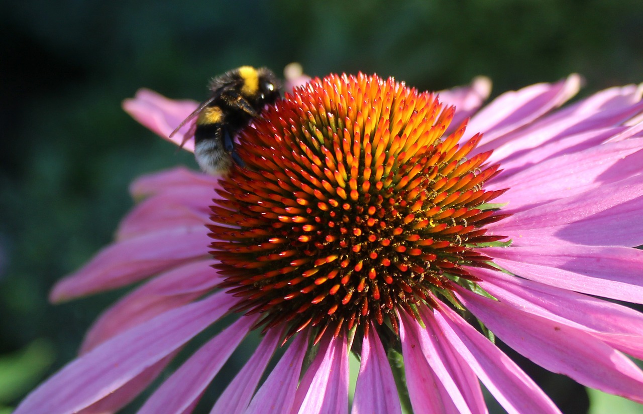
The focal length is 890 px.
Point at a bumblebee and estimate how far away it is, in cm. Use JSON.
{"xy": [229, 115], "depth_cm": 11.5}
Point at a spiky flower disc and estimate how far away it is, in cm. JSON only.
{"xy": [351, 207], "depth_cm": 10.3}
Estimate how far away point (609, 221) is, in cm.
9.9
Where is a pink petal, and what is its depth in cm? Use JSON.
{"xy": [134, 260], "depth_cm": 12.4}
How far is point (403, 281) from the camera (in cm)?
9.9
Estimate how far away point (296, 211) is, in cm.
10.3
